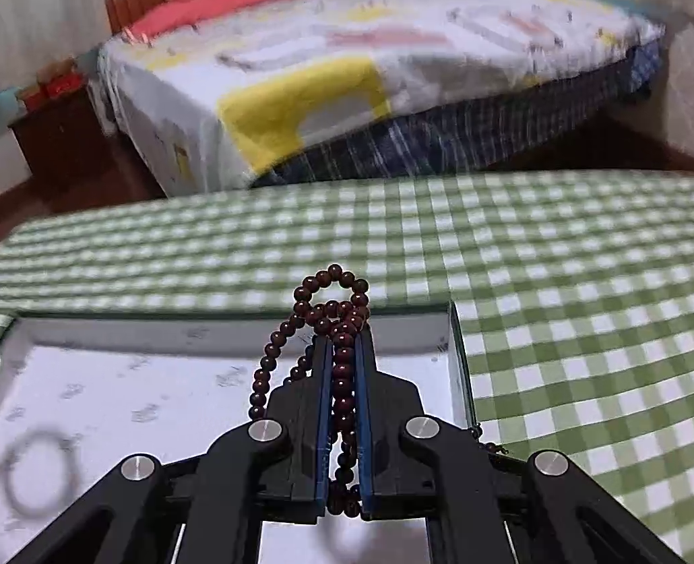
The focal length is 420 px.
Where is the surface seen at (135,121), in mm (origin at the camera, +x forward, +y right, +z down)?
(1070, -644, -474)

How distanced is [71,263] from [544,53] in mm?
883

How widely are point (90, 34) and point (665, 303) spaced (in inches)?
99.48

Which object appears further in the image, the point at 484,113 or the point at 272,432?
the point at 484,113

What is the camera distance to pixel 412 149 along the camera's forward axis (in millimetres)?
544

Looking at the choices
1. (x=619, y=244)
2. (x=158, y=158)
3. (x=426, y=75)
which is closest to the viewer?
(x=619, y=244)

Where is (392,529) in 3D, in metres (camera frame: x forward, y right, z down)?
(0.162, 0.020, 0.113)

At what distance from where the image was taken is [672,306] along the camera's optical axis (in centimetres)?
21.9

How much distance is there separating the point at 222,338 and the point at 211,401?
39 millimetres

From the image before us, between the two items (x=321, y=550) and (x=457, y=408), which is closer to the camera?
(x=321, y=550)

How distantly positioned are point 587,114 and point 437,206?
802 mm

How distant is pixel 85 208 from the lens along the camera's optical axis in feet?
5.22

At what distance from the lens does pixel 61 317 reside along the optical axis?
0.835ft

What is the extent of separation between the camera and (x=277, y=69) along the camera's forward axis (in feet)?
1.65

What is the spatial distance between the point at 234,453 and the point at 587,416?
19.2cm

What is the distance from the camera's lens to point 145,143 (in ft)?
3.44

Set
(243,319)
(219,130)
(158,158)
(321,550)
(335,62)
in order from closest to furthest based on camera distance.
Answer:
1. (321,550)
2. (243,319)
3. (219,130)
4. (335,62)
5. (158,158)

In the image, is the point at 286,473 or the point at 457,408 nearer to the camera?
the point at 286,473

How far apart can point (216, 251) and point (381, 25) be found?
0.60 m

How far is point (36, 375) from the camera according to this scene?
0.826 feet

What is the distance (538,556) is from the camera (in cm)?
5.0

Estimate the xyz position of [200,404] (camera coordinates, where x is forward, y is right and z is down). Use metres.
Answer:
(0.225, -0.085, 0.073)

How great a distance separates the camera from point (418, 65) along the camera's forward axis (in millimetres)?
520
